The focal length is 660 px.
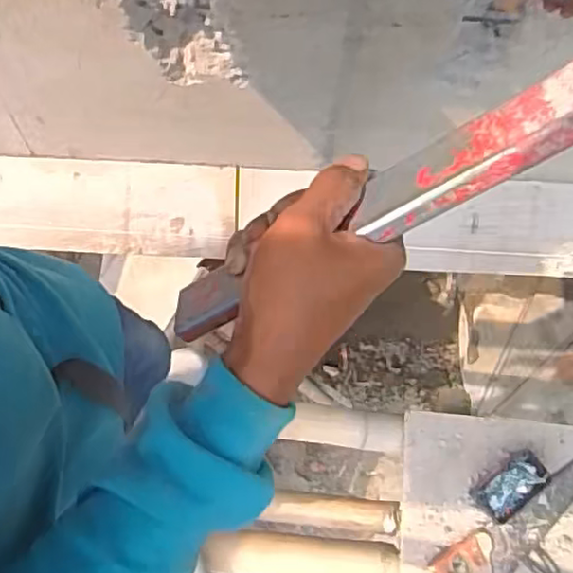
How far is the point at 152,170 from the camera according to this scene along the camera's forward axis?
675 mm

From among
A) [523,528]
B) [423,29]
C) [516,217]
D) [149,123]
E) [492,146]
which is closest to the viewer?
[492,146]

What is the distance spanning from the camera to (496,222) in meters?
0.697

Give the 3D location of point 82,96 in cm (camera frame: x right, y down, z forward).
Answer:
(-18.0, -16.7, 57.7)

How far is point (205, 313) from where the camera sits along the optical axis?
1.184 ft

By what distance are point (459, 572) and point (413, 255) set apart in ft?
2.561

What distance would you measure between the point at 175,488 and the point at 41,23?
0.372m

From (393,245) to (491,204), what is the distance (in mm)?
411

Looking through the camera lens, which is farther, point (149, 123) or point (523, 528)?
point (523, 528)

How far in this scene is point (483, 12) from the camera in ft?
1.608

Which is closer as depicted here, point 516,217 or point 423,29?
point 423,29

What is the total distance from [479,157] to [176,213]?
0.445m

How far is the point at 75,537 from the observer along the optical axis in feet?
1.020

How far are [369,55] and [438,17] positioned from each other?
5.7 cm

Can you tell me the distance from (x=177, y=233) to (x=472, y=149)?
44.1 centimetres

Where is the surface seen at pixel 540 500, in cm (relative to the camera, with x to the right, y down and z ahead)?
(48.3, 41.1, 126.5)

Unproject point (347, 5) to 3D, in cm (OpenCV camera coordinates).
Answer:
(4.1, -19.3, 46.5)

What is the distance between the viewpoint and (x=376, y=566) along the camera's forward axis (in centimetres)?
122.3

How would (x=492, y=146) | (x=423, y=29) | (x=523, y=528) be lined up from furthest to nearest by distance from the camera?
(x=523, y=528) > (x=423, y=29) > (x=492, y=146)

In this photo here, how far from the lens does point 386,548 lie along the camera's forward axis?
1244 mm

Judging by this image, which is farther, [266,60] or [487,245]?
[487,245]

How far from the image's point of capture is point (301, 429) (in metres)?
1.292

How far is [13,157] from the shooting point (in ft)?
2.201
